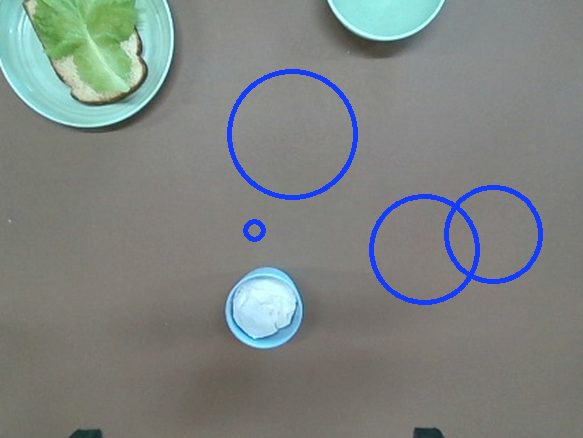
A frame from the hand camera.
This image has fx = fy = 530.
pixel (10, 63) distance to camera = 23.4 inches
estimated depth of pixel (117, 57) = 23.2 inches
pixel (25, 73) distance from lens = 23.7 inches
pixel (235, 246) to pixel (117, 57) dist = 9.8 inches
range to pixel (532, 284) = 25.1 inches
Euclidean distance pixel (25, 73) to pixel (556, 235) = 25.6 inches
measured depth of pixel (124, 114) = 23.5 inches
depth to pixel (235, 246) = 24.9 inches
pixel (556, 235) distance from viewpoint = 24.9 inches
